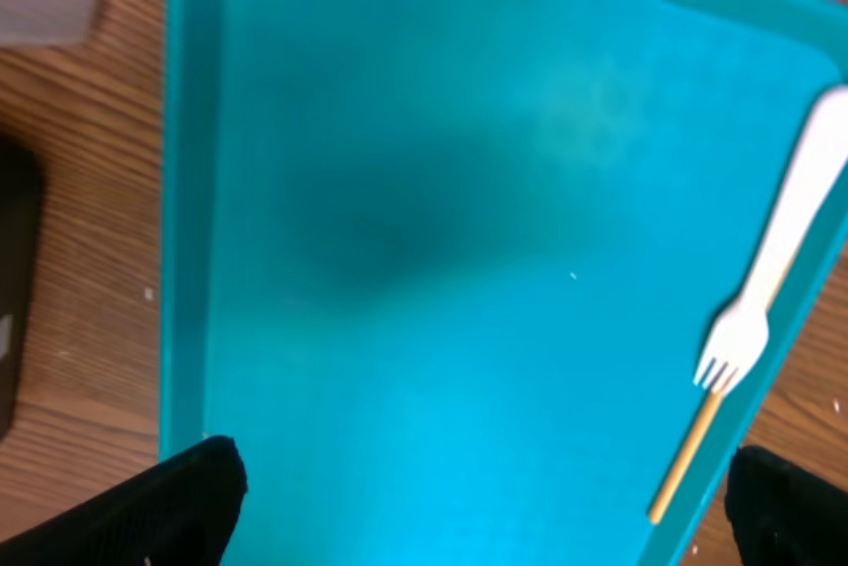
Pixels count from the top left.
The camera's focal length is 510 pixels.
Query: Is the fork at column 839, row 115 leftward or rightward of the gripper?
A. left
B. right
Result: B
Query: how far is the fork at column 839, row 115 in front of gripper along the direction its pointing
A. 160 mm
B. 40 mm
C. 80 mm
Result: A
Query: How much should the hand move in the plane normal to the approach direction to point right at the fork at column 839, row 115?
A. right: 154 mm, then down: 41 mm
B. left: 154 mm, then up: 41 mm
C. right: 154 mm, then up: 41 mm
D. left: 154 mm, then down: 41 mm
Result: C
